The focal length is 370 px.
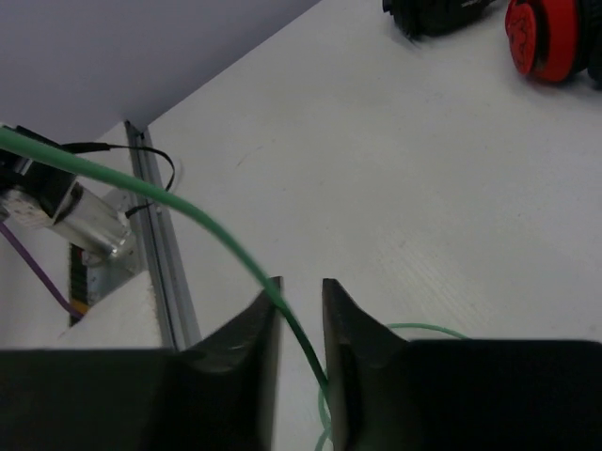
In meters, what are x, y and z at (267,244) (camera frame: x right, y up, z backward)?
(-0.040, -0.017, -0.389)

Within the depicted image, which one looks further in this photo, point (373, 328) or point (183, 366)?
point (373, 328)

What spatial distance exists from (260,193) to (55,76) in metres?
0.449

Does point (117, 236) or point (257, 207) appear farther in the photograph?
point (117, 236)

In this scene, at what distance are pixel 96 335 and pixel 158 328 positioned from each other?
9.0 cm

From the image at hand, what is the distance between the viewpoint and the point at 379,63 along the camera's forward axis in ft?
1.573

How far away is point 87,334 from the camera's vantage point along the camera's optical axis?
0.419 m

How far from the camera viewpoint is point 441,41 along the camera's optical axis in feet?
1.480

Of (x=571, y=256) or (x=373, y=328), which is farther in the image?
(x=571, y=256)

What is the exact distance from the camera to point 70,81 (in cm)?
61.7

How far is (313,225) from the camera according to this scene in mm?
377

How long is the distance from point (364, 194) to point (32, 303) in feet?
1.548

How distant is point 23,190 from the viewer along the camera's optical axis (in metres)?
0.376

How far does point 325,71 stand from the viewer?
1.705 feet

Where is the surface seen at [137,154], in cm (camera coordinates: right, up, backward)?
(-28.0, 12.3, -61.5)

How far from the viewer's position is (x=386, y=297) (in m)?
0.304

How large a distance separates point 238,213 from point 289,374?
201 millimetres

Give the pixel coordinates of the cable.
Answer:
(179, 205)
